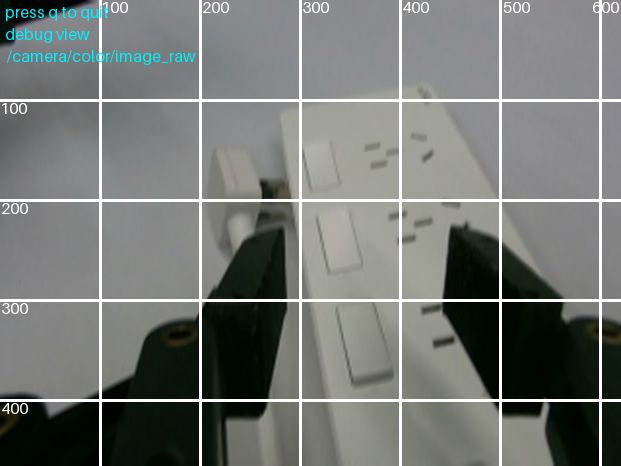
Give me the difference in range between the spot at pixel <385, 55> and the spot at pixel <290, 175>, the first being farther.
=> About 0.093 meters.
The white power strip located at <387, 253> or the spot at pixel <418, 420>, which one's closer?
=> The spot at pixel <418, 420>.
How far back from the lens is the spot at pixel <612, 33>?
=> About 0.272 meters.
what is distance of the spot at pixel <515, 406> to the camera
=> About 0.073 meters.
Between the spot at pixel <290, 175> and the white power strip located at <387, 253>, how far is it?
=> About 0.062 meters.
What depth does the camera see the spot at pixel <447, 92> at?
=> About 0.257 meters.
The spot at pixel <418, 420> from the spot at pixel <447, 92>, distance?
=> About 0.202 meters.
